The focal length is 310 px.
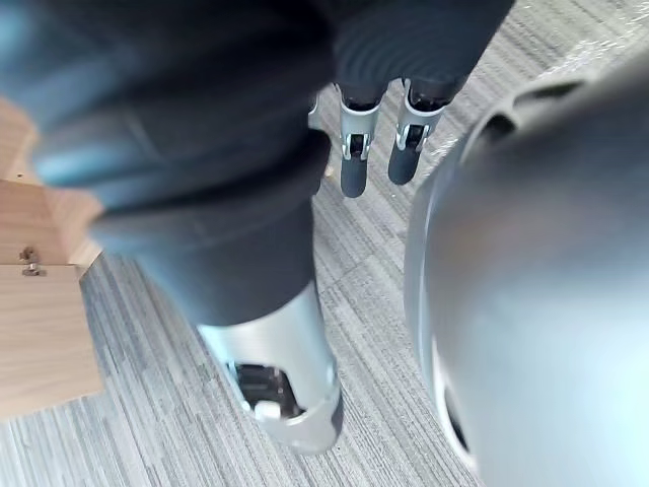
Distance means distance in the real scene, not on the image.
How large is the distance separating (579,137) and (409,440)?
2.035ft

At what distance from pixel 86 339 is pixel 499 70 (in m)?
1.296

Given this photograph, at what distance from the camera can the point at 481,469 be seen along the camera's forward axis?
0.229 feet

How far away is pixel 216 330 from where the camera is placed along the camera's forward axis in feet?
0.196

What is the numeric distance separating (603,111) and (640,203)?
0.109 feet

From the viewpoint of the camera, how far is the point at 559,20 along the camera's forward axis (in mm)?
487

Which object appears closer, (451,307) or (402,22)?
(402,22)

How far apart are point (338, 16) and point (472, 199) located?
0.071 meters

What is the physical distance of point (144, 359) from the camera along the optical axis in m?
0.925

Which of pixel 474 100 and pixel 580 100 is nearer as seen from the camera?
pixel 580 100

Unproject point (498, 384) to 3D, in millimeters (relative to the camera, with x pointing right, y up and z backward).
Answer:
(36, -25, -60)

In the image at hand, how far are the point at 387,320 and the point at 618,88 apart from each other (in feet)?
1.769

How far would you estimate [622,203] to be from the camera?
0.053 m

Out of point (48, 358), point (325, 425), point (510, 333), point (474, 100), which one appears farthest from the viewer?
point (48, 358)

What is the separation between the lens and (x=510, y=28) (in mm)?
518

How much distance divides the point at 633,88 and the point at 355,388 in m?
0.621

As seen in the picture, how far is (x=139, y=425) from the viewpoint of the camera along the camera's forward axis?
0.923 meters

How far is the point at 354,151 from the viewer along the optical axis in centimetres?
17.5

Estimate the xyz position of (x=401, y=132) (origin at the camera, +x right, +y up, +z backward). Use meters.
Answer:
(0.044, 0.063, -0.156)

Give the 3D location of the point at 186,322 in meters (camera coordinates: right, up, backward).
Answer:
(-0.358, -0.184, -0.851)

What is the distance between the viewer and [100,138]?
0.040 metres

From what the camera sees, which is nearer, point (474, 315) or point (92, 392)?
point (474, 315)

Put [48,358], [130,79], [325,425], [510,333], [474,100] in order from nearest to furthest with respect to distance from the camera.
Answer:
[130,79]
[510,333]
[325,425]
[474,100]
[48,358]
